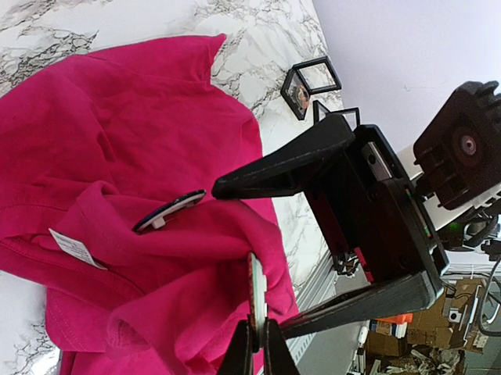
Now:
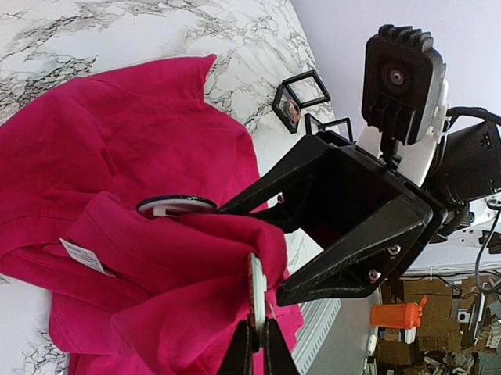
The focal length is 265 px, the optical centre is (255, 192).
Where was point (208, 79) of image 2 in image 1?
[216, 59]
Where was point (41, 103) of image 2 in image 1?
[33, 83]
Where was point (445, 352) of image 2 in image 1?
[432, 347]
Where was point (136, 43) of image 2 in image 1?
[141, 18]
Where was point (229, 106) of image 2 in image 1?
[237, 89]
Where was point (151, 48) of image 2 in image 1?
[157, 24]
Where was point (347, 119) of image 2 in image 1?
[356, 109]
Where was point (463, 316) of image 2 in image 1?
[454, 315]
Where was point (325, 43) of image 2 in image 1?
[338, 29]
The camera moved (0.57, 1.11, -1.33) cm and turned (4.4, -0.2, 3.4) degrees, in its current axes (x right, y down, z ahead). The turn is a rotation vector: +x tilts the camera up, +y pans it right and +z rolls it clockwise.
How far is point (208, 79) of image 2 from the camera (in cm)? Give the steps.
Same point in image 1: (216, 59)
Lens distortion: too large to triangulate
Depth by eye ≈ 32.1 cm
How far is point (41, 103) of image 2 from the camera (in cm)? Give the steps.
Same point in image 1: (33, 83)
Lens distortion: too large to triangulate
Depth by eye ≈ 14.3 cm
